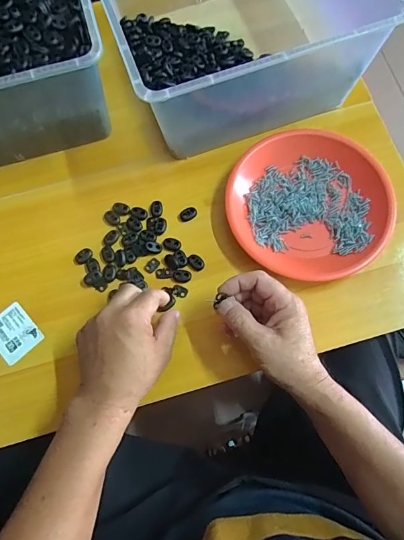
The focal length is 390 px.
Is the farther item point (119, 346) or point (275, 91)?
point (275, 91)

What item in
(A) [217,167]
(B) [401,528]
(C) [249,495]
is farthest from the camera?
(A) [217,167]

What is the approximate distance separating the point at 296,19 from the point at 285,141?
0.740 feet

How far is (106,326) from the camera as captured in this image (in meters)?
0.361

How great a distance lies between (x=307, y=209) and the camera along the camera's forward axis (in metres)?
0.473

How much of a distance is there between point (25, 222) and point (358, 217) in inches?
16.30

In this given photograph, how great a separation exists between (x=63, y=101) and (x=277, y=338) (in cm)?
36.7

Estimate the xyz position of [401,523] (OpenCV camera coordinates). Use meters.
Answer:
(0.176, 0.224, 0.335)

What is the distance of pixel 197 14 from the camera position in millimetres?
581

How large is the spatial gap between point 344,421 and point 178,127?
368 millimetres

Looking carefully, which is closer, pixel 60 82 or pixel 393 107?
pixel 60 82

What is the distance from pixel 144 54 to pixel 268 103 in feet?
0.615

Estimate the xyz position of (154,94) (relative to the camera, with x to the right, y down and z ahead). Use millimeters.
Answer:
(-45, -165, 370)

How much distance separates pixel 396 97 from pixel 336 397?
1.151m

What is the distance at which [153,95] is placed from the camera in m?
0.371

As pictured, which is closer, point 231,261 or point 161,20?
point 231,261

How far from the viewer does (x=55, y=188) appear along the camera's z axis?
51.4cm

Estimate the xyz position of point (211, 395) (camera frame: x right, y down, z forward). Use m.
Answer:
(0.023, 0.295, 0.904)

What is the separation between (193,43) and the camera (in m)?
0.541

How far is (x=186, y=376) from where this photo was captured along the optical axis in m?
0.425

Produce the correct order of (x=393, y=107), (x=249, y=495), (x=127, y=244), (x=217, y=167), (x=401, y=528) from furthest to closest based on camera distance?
(x=393, y=107), (x=217, y=167), (x=127, y=244), (x=249, y=495), (x=401, y=528)

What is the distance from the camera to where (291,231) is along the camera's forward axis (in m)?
0.471

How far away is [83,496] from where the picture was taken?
1.046 ft
